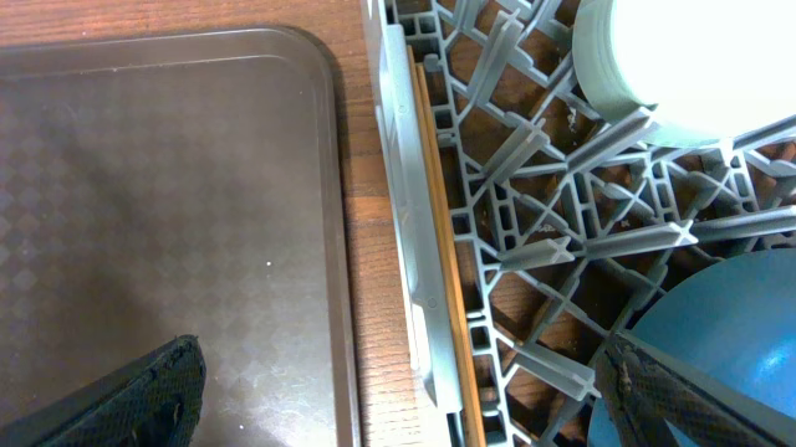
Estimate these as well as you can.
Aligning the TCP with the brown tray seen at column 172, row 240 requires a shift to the left.
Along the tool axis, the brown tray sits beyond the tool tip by sixteen centimetres.
